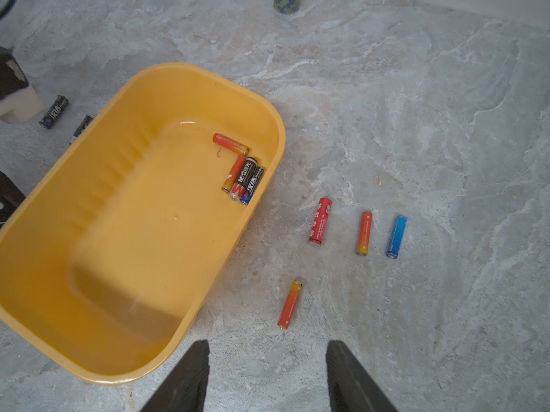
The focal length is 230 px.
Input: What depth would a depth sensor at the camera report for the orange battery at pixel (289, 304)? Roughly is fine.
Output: 22 cm.
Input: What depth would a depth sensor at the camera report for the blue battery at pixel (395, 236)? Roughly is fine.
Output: 25 cm.
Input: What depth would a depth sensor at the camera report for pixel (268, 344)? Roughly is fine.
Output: 21 cm.
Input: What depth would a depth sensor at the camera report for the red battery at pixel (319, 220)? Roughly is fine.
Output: 24 cm.
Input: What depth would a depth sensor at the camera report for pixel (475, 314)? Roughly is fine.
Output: 23 cm.
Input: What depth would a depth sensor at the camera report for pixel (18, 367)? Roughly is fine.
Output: 20 cm.
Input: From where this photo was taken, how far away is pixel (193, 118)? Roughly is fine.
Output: 28 cm.
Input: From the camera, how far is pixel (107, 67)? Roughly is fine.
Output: 33 cm.
